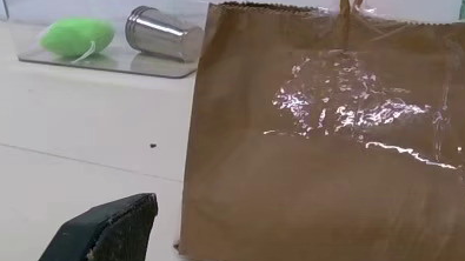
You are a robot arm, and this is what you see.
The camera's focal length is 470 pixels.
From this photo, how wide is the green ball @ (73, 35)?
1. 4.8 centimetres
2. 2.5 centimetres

1

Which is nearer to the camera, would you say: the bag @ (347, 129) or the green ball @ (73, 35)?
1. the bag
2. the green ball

1

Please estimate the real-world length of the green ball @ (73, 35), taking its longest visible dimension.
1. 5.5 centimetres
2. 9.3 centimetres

2

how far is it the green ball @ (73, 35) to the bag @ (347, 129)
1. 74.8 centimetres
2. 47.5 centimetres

2

